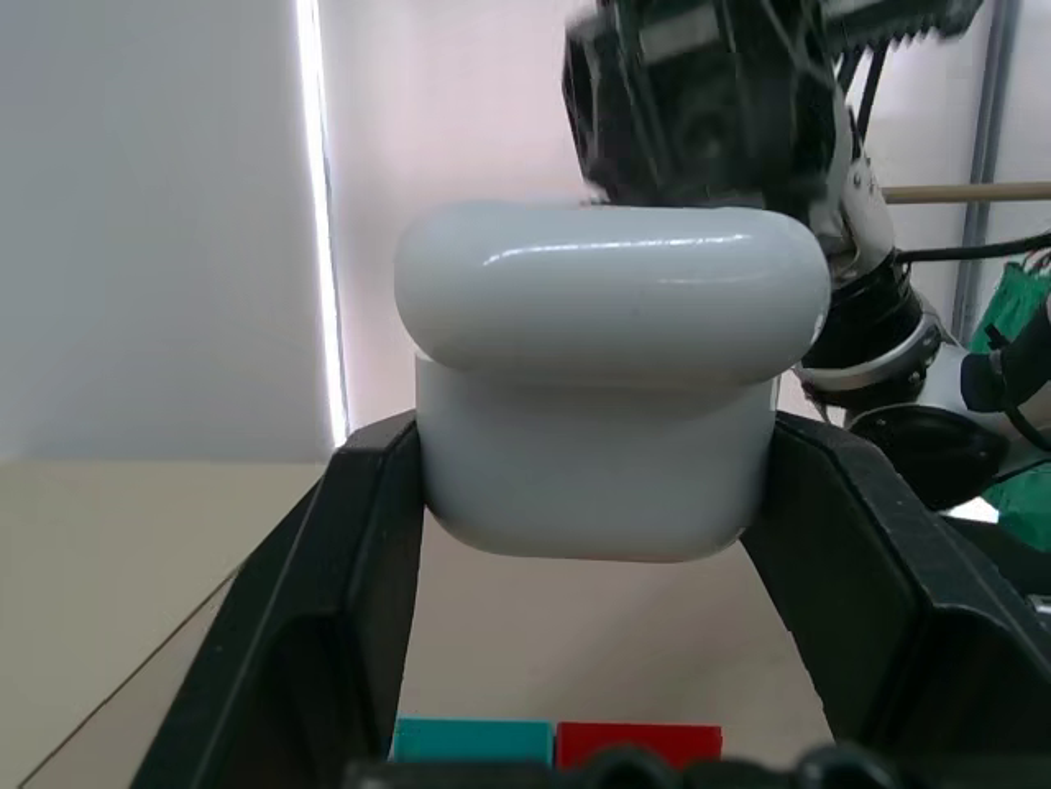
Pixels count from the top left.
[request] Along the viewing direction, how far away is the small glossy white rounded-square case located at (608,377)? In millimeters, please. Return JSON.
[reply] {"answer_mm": 77}
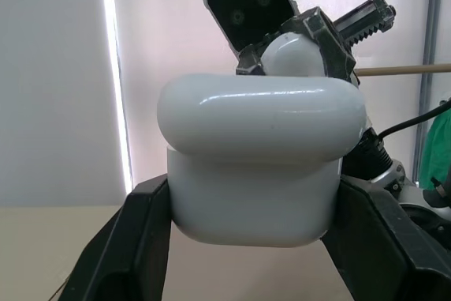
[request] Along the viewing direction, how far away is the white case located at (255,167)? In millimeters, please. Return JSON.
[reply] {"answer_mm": 84}
